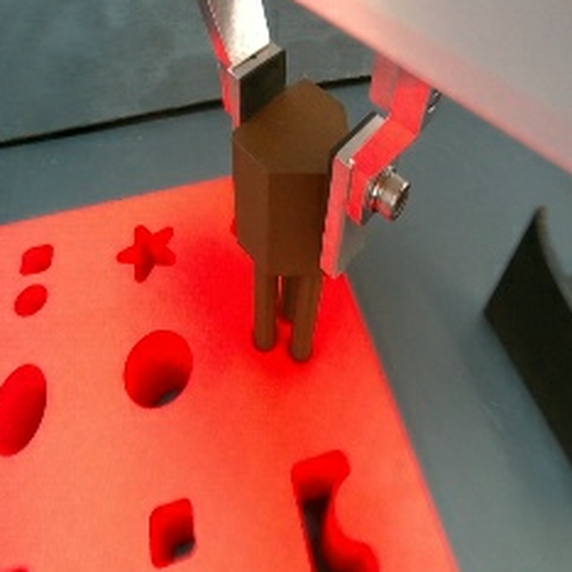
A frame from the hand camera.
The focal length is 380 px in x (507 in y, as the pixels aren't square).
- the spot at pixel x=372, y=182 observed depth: 10.6 cm
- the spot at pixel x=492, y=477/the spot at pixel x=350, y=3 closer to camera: the spot at pixel x=350, y=3
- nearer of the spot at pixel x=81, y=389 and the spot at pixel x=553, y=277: the spot at pixel x=81, y=389
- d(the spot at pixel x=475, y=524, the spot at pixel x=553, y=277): 11.5 cm
